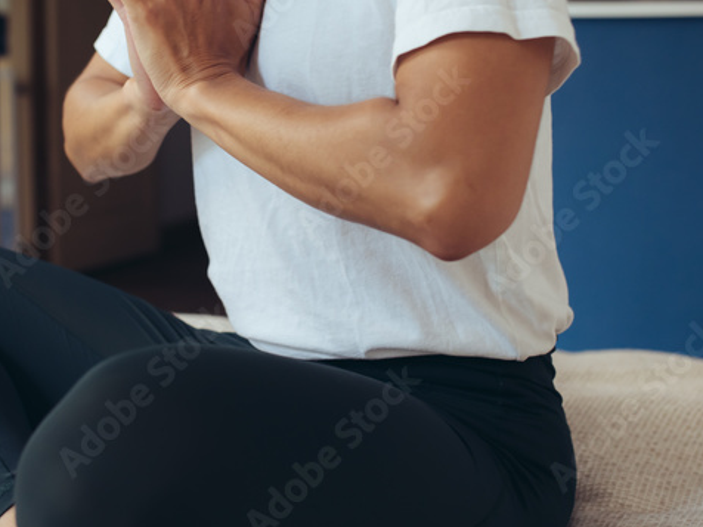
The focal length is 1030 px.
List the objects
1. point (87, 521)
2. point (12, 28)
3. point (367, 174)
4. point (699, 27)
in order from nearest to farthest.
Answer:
point (87, 521) < point (367, 174) < point (699, 27) < point (12, 28)

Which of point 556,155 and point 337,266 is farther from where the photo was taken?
point 556,155

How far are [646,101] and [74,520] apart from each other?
2.08 metres

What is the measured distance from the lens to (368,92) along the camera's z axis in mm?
872

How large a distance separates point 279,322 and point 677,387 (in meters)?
0.62

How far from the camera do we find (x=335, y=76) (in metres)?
0.88

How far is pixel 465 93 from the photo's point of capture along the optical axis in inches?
27.9

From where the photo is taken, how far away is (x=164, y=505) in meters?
0.61

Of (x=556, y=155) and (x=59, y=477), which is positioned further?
(x=556, y=155)

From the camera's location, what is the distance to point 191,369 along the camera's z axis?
24.6 inches

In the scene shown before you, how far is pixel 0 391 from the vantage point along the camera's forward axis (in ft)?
2.89

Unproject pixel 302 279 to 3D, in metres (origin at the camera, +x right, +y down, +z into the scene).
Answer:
(-0.04, 0.01, 0.90)

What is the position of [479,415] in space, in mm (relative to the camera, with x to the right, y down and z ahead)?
(98, 118, 835)

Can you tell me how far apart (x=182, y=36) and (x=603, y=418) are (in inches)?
25.4

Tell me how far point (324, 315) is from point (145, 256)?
4.21 m

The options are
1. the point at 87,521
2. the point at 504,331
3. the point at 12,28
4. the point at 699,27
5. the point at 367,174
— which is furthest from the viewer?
the point at 12,28

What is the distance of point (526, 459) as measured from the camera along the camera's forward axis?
85 cm

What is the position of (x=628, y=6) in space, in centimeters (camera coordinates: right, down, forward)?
(62, -59, 240)

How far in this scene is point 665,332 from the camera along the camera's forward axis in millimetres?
2499

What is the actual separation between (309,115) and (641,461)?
0.54 m

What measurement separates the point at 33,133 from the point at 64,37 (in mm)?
446

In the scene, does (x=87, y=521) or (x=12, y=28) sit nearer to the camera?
(x=87, y=521)

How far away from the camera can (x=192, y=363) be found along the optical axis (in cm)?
63
